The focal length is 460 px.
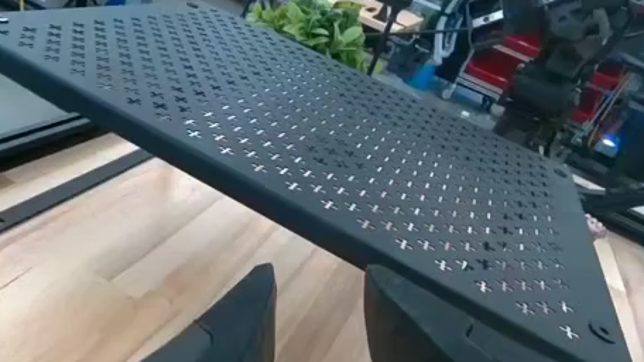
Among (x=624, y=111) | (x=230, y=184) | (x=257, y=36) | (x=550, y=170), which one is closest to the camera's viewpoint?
(x=230, y=184)

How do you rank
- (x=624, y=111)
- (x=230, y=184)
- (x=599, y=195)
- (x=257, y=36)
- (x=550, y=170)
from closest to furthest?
(x=230, y=184) → (x=550, y=170) → (x=257, y=36) → (x=599, y=195) → (x=624, y=111)

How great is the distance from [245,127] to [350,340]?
175mm

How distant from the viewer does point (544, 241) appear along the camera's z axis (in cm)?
22.4

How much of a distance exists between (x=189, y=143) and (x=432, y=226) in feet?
0.352

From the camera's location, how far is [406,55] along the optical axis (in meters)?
2.142

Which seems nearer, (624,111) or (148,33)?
(148,33)

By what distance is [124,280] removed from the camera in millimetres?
281

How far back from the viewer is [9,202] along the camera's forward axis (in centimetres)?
29.6

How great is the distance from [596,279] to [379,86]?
202 millimetres

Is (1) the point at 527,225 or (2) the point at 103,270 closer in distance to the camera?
(1) the point at 527,225

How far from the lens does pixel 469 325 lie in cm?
7.4

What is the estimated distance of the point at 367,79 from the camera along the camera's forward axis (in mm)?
361

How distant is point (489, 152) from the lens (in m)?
0.310

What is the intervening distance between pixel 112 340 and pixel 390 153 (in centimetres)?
18.7

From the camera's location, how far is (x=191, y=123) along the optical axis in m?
0.200

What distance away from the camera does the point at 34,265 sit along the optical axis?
26.4cm

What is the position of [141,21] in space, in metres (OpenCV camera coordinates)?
(-0.115, -0.101, 0.288)

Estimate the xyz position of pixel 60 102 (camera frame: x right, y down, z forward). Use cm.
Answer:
(-11.6, -3.5, 19.4)

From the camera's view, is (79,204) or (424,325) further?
(79,204)

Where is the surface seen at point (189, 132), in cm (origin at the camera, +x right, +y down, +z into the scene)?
(-5.6, -2.1, 19.2)

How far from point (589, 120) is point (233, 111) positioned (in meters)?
4.595

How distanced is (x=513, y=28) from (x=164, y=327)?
1.518 ft
